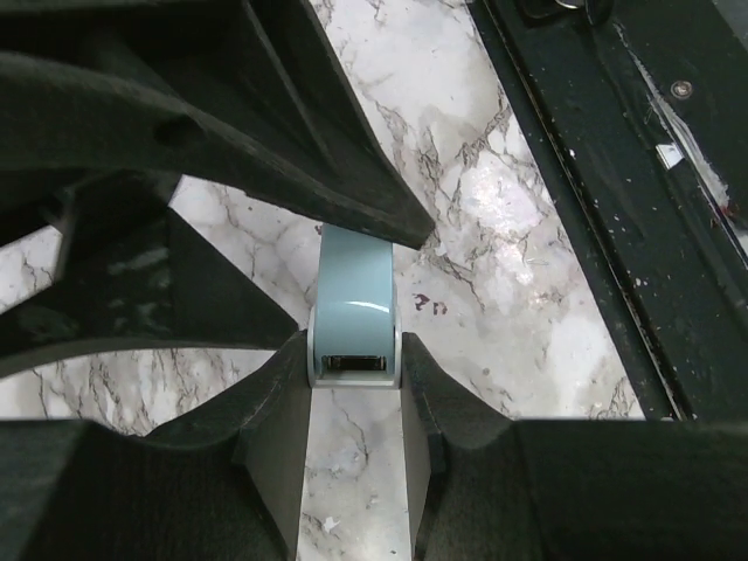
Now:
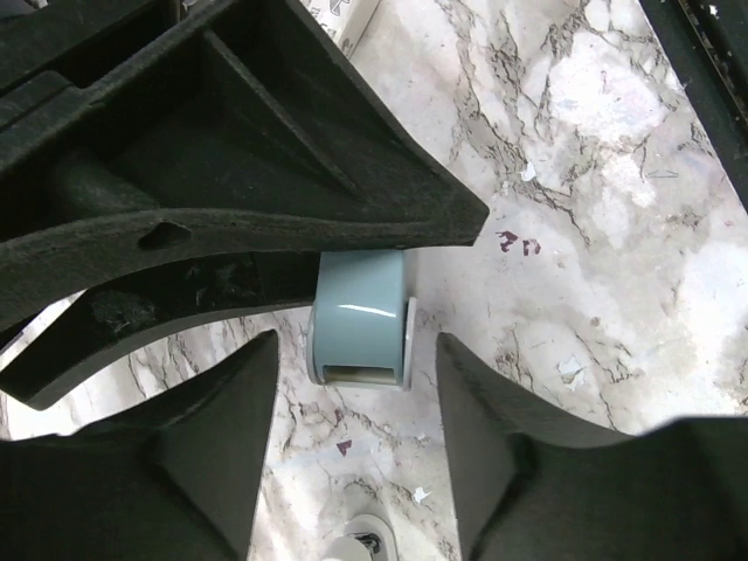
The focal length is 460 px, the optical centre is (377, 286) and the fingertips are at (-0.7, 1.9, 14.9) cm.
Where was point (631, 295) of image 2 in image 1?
[513, 352]
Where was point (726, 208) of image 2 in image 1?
[579, 291]
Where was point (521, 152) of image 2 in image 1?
[436, 233]
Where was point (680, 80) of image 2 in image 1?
[551, 196]
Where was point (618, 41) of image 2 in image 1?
[510, 162]
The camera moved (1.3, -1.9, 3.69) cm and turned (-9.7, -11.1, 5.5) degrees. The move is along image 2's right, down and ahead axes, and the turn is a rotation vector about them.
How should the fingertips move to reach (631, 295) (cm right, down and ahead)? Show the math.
In image 1: (513, 352)
Lens distortion: small
With the camera's turn undone = (513, 352) rotated by (9.7, 11.1, -5.5) degrees = (618, 257)
Shift in y = 257 - 295 = -38 px
Pixels from centre = 257 - 286 = -29 px
Depth = (focal length * move down - pixels from centre * move ahead) / shift = (460 * (-1.9) - (-29) * 3.69) / (-38) = (-874 - (-107.01)) / (-38) = -766.99 / (-38) = 20.2 cm
Right of the camera = (x - centre x) * depth / focal length = (631 - 377) * 20.2 / 460 = 11.2 cm
Down from the camera = (y - centre y) * depth / focal length = (295 - 286) * 20.2 / 460 = 0.4 cm
From the fingertips = (right, down, depth) - fingertips = (11.2, 0.4, 20.2) - (-0.7, 1.9, 14.9) = (11.9, -1.5, 5.3) cm
Would closing now pinch that exact spot? no
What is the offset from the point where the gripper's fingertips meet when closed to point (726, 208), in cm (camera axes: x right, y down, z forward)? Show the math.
In image 1: (579, 291)
Lens distortion: small, but the parallax is too slight for a reliable depth
Depth ~ 19.1 cm
Right of the camera ~ 14.7 cm
Down from the camera ~ -3.3 cm
From the fingertips = (right, down, depth) - fingertips = (14.7, -3.3, 19.1) - (-0.7, 1.9, 14.9) = (15.4, -5.2, 4.2) cm
Would closing now pinch that exact spot? no
